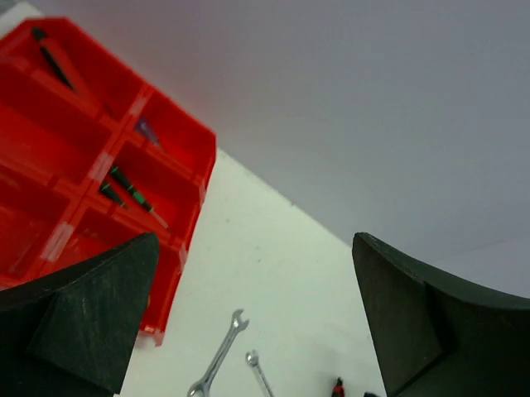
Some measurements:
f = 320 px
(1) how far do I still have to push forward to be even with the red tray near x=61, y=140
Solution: 0.277 m
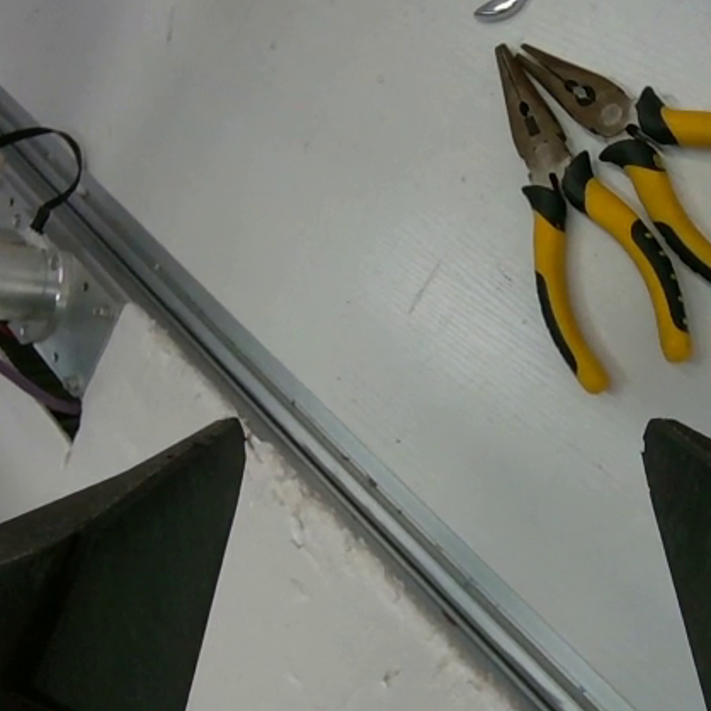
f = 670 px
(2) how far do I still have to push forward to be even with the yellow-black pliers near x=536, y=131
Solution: 0.180 m
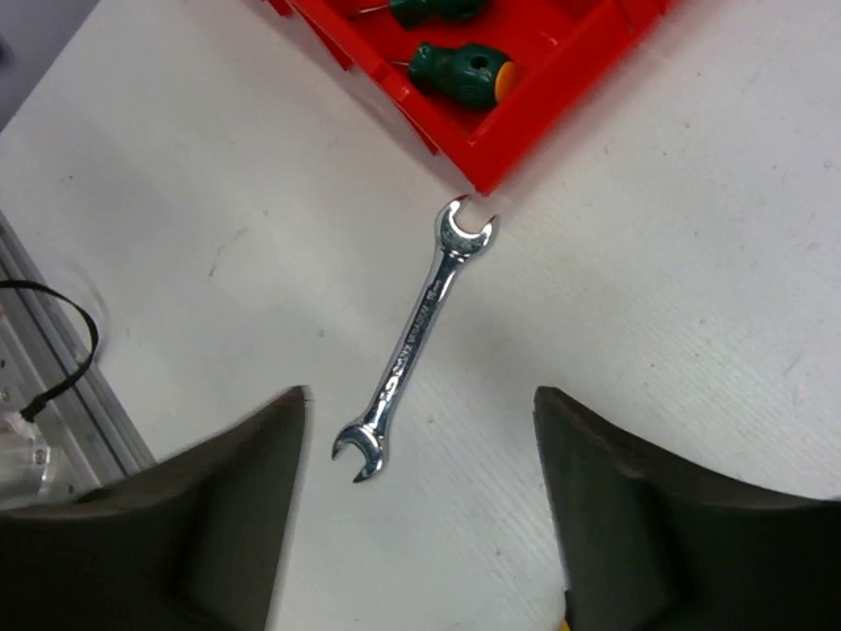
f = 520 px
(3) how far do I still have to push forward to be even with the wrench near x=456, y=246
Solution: 0.142 m
